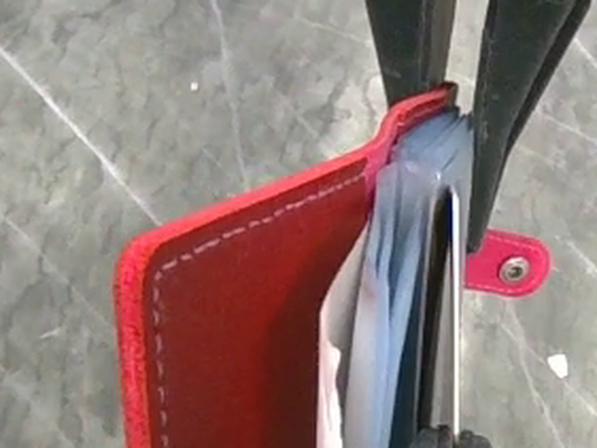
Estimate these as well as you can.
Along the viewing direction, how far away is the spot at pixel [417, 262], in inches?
5.1 in

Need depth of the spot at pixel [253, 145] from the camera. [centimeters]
38.0 cm

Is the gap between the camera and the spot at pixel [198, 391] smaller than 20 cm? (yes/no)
yes

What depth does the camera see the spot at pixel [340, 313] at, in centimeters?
12.9 cm

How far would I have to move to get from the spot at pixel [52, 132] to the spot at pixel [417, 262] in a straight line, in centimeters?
26.1 cm

